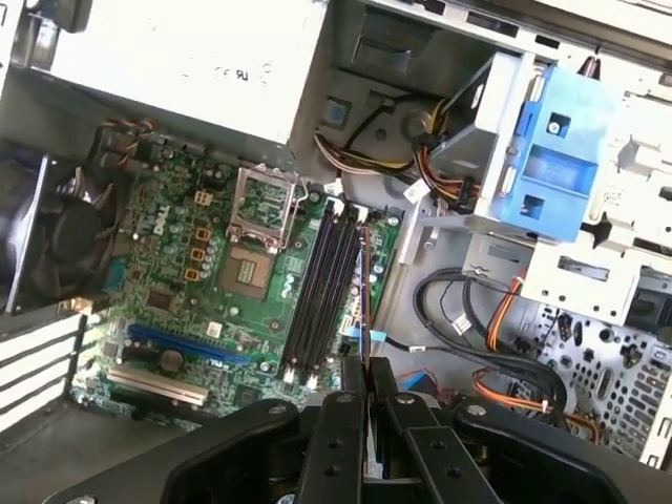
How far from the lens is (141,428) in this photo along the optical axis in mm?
370

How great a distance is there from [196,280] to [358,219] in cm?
15.2

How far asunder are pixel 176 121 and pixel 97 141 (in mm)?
83

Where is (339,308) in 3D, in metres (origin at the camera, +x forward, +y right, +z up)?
(0.366, 0.002, -0.045)

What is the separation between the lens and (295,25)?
0.705 feet

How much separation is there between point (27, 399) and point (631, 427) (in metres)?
0.428

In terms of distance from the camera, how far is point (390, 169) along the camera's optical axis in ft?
1.186

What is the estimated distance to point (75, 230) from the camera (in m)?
0.265

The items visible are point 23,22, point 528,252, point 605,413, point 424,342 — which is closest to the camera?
point 23,22

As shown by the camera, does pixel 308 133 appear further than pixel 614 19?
Yes

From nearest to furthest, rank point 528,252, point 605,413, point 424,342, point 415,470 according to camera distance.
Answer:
point 415,470 → point 605,413 → point 528,252 → point 424,342

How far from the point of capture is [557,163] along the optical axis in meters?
0.216

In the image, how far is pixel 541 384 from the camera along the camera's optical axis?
32.8 cm

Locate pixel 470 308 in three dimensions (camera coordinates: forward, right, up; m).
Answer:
(0.353, 0.114, -0.044)

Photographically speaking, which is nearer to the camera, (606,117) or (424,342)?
(606,117)

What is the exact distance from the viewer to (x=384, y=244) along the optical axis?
0.367 metres

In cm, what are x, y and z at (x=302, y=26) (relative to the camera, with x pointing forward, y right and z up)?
(21.5, -1.8, 12.0)

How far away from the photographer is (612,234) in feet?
0.715

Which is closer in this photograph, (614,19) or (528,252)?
(614,19)

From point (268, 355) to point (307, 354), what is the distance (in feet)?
0.119

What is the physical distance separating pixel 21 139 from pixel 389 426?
247 mm

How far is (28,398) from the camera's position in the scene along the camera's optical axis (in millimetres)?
323

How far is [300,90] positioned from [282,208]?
0.156 meters
